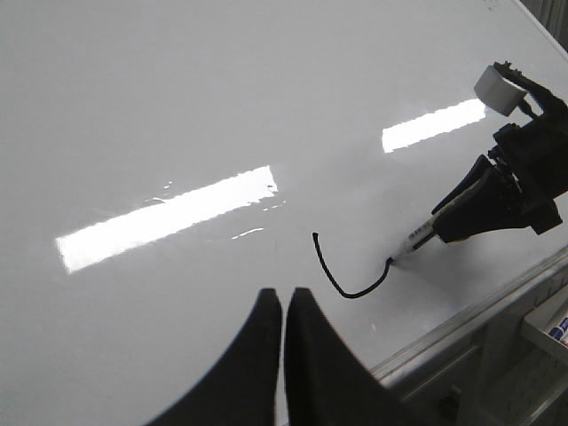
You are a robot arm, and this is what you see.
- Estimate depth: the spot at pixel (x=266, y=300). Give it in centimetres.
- 10.7 cm, roughly.
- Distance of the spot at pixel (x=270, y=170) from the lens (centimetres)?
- Roughly 41.6 cm from the viewpoint.
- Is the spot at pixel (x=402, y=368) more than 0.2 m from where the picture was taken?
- yes
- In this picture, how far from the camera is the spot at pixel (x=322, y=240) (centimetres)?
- Around 40.7 cm.
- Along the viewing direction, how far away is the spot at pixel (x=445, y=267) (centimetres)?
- The camera is 44.6 cm from the spot at pixel (x=445, y=267).
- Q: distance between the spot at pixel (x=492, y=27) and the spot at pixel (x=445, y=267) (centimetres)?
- Roughly 42.8 cm in a straight line.
